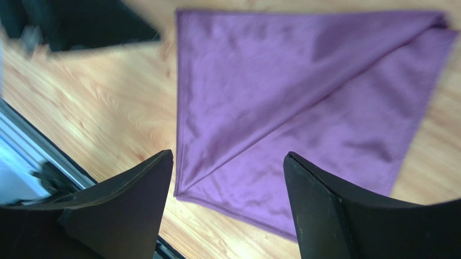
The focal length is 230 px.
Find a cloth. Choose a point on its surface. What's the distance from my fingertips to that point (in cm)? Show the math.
Where the fingertips would meet: pixel (226, 155), depth ≈ 14.9 cm
Cloth: pixel (309, 85), depth ≈ 22.9 cm
Forward = object depth - fingertip depth = 22.9 - 14.9 = 8.0 cm
Right of the fingertips ≈ 8.2 cm
Down from the fingertips ≈ -6.0 cm
Distance = √(forward² + right² + down²) = √(8.0² + 8.2² + (-6.0)²) = 12.9 cm
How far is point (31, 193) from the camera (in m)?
0.53
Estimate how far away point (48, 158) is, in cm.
46.2
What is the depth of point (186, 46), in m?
0.27
